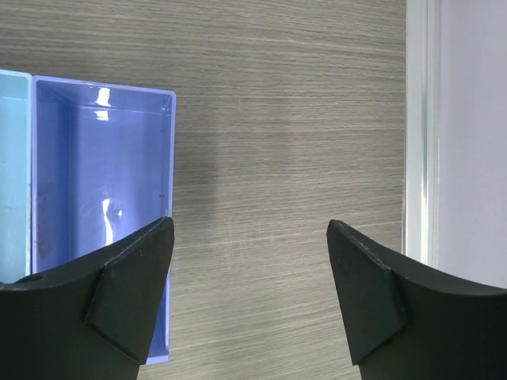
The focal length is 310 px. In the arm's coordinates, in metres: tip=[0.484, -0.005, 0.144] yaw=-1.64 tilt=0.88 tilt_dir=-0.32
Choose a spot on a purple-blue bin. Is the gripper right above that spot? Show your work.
Purple-blue bin: pixel (103, 138)
Spot straight below the gripper: (210, 206)
Gap right in the image ≈ -0.084 m
Gap up in the image ≈ 0.055 m
Image right, in the arm's axes = (cos(yaw), sin(yaw)) = (cos(-1.64), sin(-1.64)) = (-0.069, -0.998)
Image up, in the arm's axes = (-sin(yaw), cos(yaw)) = (0.998, -0.069)
Move = gap right × image right + gap up × image up = -0.084 × (-0.069, -0.998) + 0.055 × (0.998, -0.069) = (0.061, 0.080) m
Target = tip + move = (0.484, -0.005) + (0.061, 0.080) = (0.545, 0.075) m
Distance to move = √(0.061² + 0.080²) = 0.101 m
Lined up (within 0.02 m)? 0.101 ≥ 0.02, so no
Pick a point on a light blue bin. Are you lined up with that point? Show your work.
Light blue bin: pixel (14, 83)
Spot straight below the gripper: (210, 206)
Gap right in the image ≈ -0.123 m
Gap up in the image ≈ 0.079 m
Image right, in the arm's axes = (cos(yaw), sin(yaw)) = (cos(-1.64), sin(-1.64)) = (-0.069, -0.998)
Image up, in the arm's axes = (-sin(yaw), cos(yaw)) = (0.998, -0.069)
Move = gap right × image right + gap up × image up = -0.123 × (-0.069, -0.998) + 0.079 × (0.998, -0.069) = (0.087, 0.117) m
Target = tip + move = (0.484, -0.005) + (0.087, 0.117) = (0.571, 0.112) m
Distance to move = √(0.087² + 0.117²) = 0.146 m
Lined up (within 0.02 m)? 0.146 ≥ 0.02, so no
